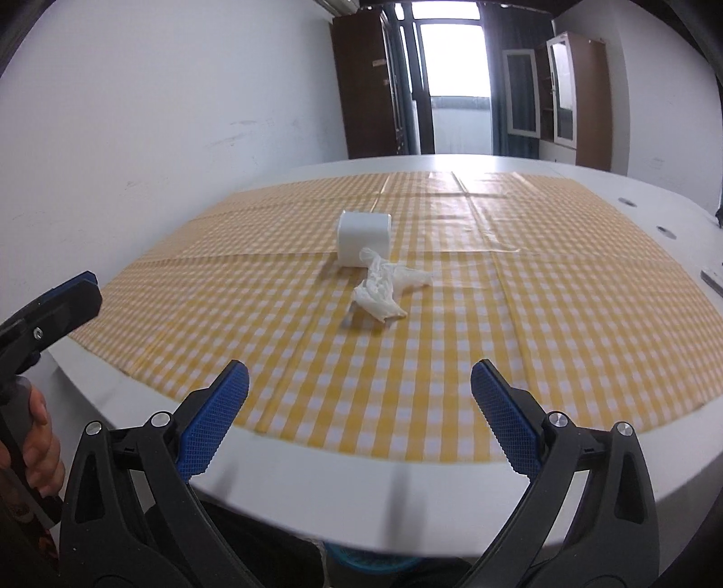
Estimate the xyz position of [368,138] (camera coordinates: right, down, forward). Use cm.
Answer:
(7.3, -128.9, 214.8)

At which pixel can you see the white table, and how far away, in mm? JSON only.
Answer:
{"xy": [361, 493], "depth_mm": 133}

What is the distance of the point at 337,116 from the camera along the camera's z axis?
6.443 ft

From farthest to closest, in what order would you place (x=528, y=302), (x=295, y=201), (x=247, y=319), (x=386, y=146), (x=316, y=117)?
(x=386, y=146)
(x=316, y=117)
(x=295, y=201)
(x=247, y=319)
(x=528, y=302)

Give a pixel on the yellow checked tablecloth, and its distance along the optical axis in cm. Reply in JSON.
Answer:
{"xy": [564, 326], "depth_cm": 21.2}

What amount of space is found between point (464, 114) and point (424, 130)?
0.576 m

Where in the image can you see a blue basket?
(371, 561)

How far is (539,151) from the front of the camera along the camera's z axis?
7.395ft

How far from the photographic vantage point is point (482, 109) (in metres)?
2.633

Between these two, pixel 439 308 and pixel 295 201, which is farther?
pixel 295 201

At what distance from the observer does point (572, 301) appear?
0.236 meters

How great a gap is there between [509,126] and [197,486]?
11.383 ft

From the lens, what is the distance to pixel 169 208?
0.679 metres

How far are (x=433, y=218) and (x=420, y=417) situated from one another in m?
0.357

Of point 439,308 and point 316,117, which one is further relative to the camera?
point 316,117

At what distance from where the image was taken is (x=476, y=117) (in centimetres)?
271.8

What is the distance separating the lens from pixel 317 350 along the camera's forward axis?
0.788ft

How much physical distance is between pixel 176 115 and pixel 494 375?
3.359 ft

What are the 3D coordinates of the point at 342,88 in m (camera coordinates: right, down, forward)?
(-0.152, -1.704, 1.932)

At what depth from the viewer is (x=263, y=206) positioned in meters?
0.680

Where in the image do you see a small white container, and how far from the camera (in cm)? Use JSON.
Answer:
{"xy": [363, 244], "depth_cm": 30.7}
